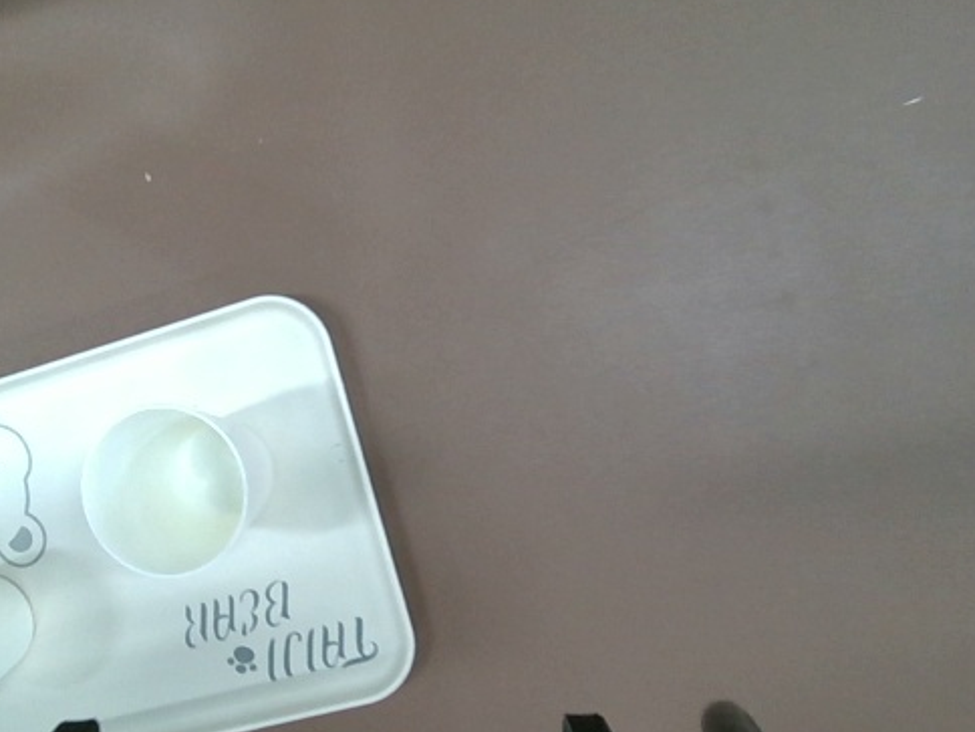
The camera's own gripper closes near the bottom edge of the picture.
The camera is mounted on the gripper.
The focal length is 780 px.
* **the tray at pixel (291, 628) left or right of hand:** left
* **the tray approach-axis distance ahead of gripper:** 25.4 centimeters
